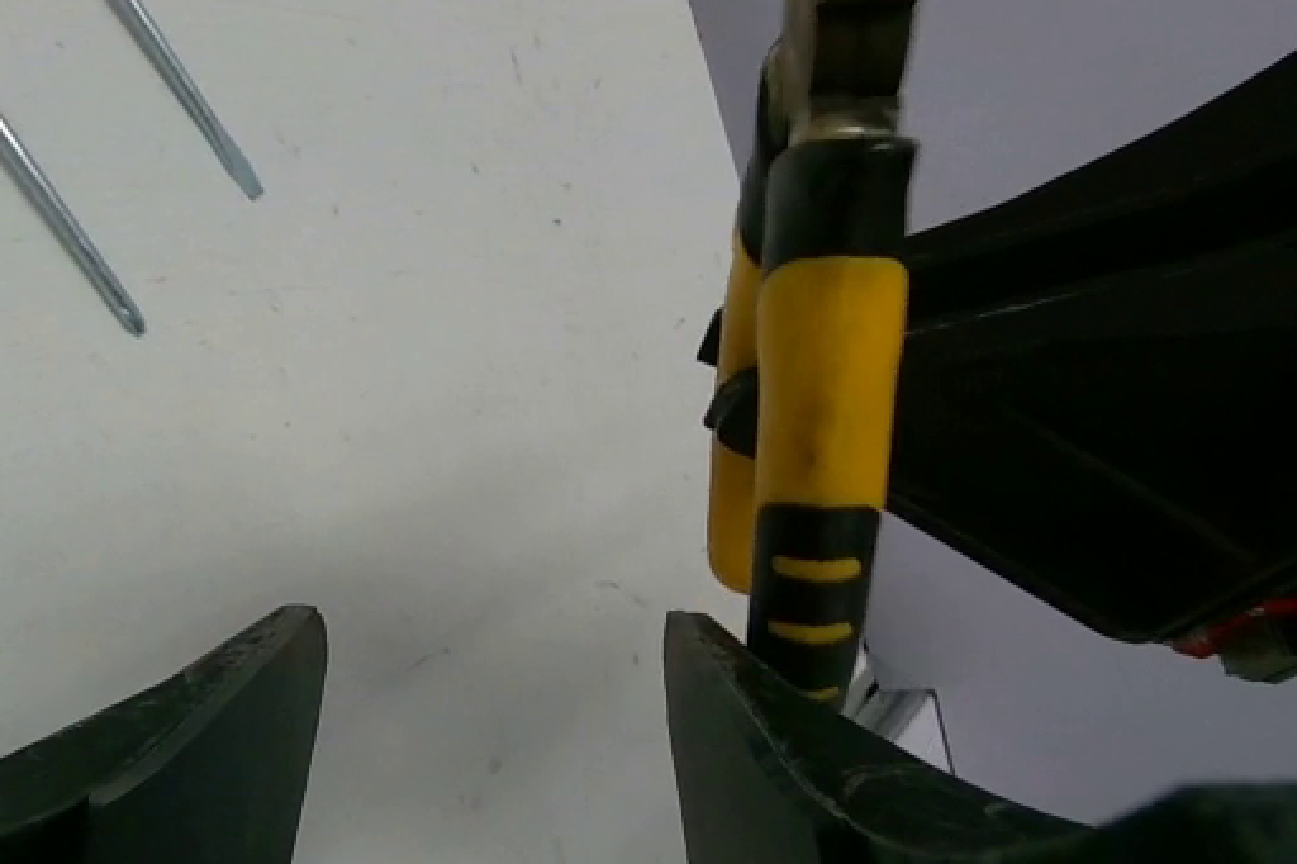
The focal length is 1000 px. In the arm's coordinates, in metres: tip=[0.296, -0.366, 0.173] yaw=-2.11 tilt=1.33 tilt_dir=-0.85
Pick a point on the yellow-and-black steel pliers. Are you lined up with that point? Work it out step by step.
Yellow-and-black steel pliers: at (811, 323)
Spot straight below the gripper: (489, 633)
Error right in the image ≈ -0.022 m (as if seen from straight overhead; perspective puts the point's pixel right of the landing spot)
Error up in the image ≈ 0.022 m
Image right, in the arm's axes = (cos(yaw), sin(yaw)) = (cos(-2.11), sin(-2.11)) = (-0.513, -0.858)
Image up, in the arm's axes = (-sin(yaw), cos(yaw)) = (0.858, -0.513)
Move = error right · image right + error up · image up = -0.022 · (-0.513, -0.858) + 0.022 · (0.858, -0.513) = (0.030, 0.008) m
Goal = tip + move = (0.296, -0.366) + (0.030, 0.008) = (0.326, -0.358) m
Distance to move = √(0.030² + 0.008²) = 0.031 m
Lined up (within 0.02 m)? 0.031 ≥ 0.02, so no
